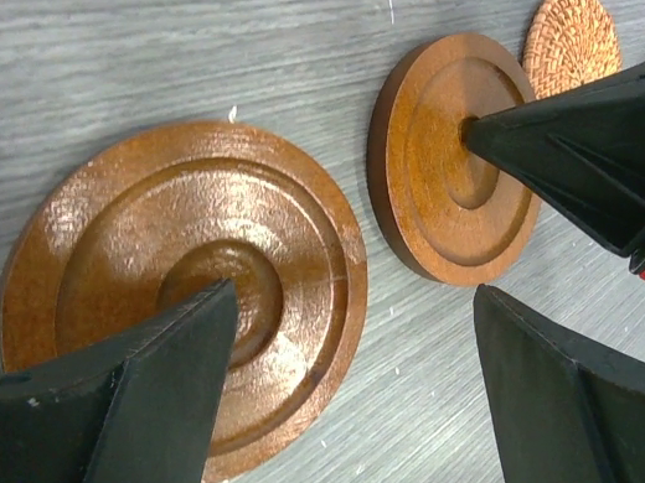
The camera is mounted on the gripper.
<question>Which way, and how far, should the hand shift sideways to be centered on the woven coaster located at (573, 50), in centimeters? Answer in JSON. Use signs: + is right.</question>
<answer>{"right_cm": 11.8}</answer>
